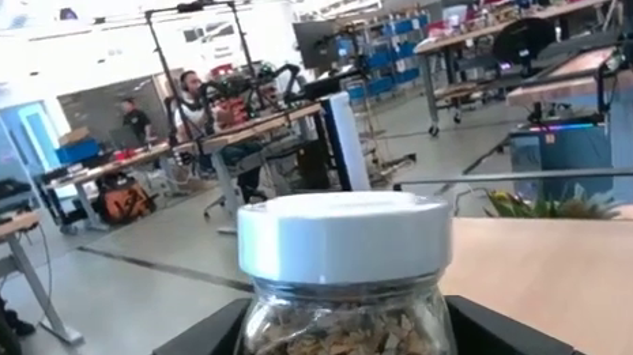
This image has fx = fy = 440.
What distance lies between the white lid and the tips of the gripper?
(A) 83 mm
(B) 39 mm
(C) 174 mm
Answer:
B
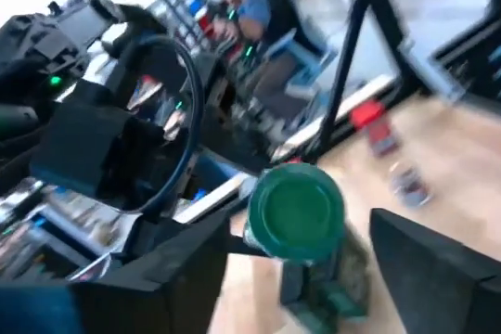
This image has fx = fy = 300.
What distance lies between the green-lidded jar seen at x=296, y=205 and the tips of the gripper?
(A) 42 mm
(B) 24 mm
Answer:
B
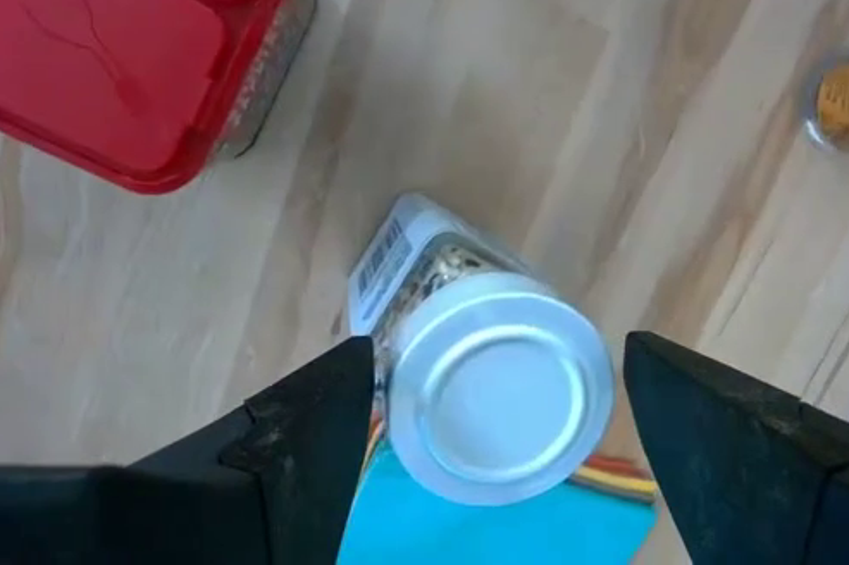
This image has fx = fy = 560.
What distance lies between the small white-lidded spice jar seen at x=493, y=355 and the tips of the gripper? [mm]
Answer:
14 mm.
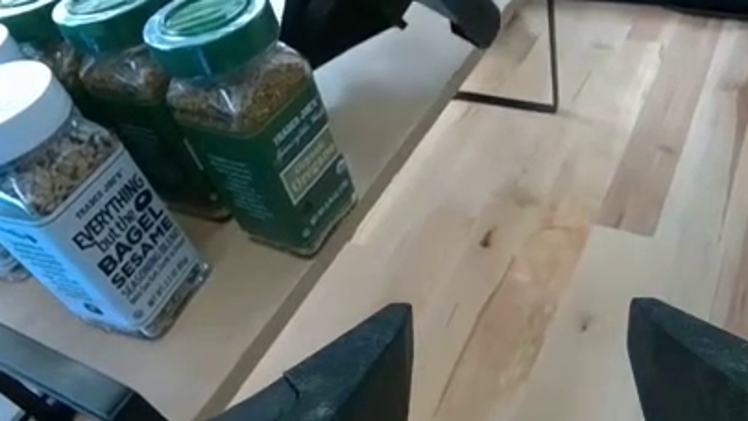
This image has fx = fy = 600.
What distance lies between the white-lidded jar seen at x=56, y=191 and the tips of the gripper?
(A) 169 mm
(B) 82 mm
(C) 117 mm
(D) 57 mm
Answer:
A
